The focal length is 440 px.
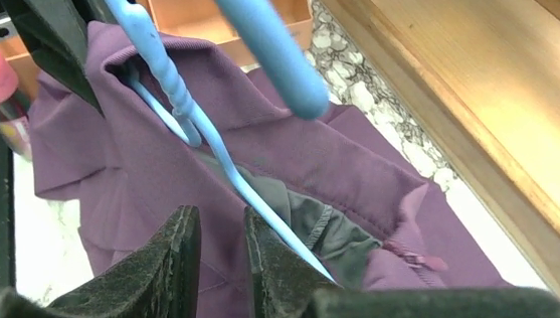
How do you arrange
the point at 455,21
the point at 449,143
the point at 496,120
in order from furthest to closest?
the point at 455,21 → the point at 496,120 → the point at 449,143

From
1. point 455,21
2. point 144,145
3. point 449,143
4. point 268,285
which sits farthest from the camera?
point 455,21

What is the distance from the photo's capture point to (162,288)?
8.2cm

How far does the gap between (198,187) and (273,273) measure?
81 millimetres

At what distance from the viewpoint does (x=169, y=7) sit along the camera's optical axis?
0.455m

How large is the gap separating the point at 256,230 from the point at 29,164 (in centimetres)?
39.5

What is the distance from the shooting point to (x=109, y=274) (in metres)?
0.085

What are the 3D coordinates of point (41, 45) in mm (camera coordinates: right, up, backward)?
(-113, 54, -196)

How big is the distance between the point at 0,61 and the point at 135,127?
0.864ft

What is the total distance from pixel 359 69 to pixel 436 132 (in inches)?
4.43

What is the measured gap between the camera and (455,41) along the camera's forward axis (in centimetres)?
50.6

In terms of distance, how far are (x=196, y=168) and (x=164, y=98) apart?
29mm

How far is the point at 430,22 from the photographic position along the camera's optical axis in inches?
20.55

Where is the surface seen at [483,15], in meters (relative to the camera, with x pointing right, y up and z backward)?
(0.234, 0.166, -0.528)

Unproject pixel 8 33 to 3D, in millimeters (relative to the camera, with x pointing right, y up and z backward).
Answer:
(-133, 61, -200)

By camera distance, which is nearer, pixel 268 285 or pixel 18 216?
pixel 268 285

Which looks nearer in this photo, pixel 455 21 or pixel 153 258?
pixel 153 258

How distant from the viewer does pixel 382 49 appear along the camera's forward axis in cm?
46.1

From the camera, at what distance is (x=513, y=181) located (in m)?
0.362

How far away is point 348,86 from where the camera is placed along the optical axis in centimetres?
47.7

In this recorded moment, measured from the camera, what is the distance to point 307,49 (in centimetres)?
50.7

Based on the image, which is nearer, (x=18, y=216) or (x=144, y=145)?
(x=144, y=145)

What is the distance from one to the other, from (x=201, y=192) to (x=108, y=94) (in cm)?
4.9
